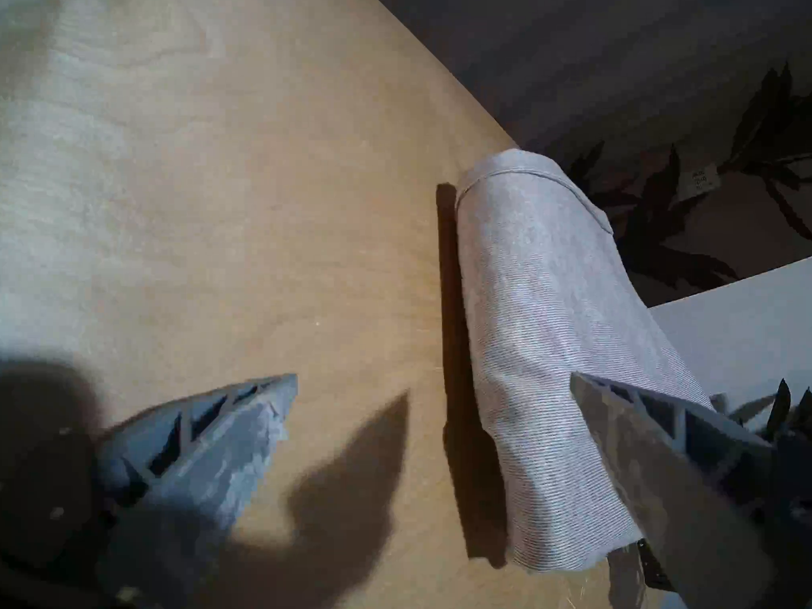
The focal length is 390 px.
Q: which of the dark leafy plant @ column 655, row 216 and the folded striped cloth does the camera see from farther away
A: the dark leafy plant
